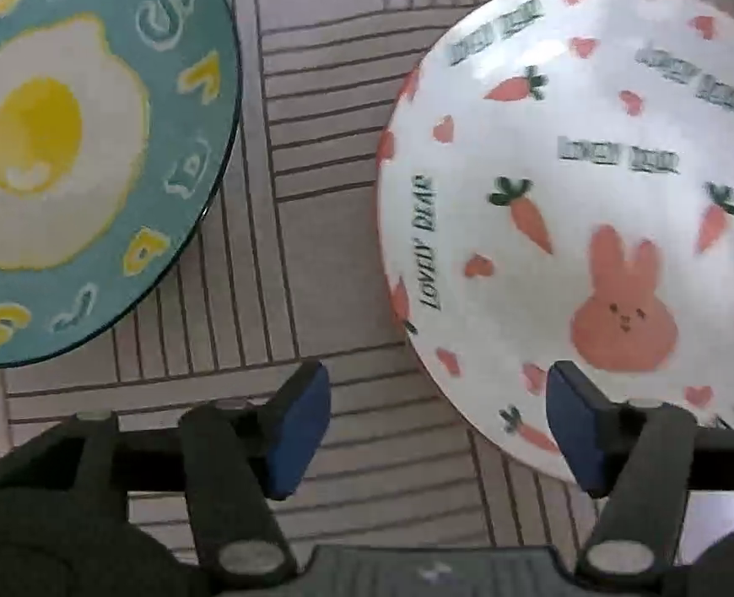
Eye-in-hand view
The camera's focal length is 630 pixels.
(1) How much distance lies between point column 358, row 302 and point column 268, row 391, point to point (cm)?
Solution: 4.7 centimeters
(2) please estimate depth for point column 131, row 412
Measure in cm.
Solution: 22.5 centimeters
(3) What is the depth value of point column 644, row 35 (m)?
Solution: 0.214 meters
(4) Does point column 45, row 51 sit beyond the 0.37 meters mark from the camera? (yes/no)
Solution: no
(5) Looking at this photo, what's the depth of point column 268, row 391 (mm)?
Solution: 226 millimeters
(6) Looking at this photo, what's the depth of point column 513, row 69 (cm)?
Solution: 22.2 centimeters
